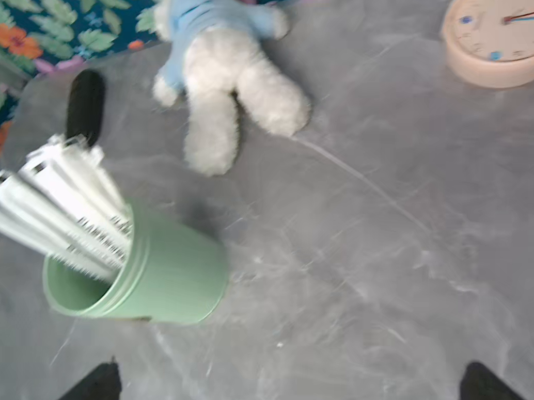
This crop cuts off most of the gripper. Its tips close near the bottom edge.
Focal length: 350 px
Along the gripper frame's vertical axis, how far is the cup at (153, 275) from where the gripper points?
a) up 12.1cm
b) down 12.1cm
b
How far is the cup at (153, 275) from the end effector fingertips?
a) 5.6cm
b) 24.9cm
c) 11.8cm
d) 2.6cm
b
